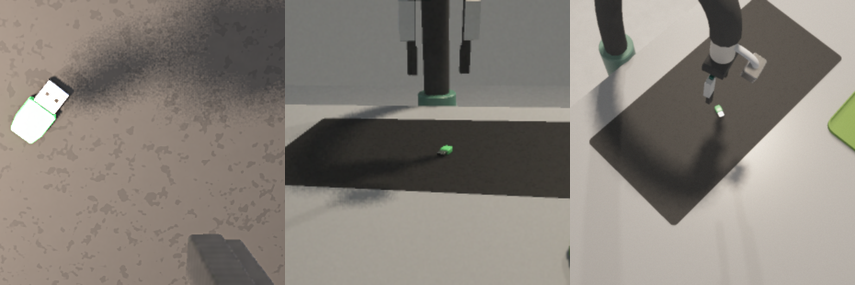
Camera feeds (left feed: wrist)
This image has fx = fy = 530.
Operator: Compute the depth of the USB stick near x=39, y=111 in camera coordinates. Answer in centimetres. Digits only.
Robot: 23.9
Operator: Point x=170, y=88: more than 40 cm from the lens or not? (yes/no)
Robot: No
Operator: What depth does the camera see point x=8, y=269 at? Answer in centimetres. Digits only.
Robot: 27.1
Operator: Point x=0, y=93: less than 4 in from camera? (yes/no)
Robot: No
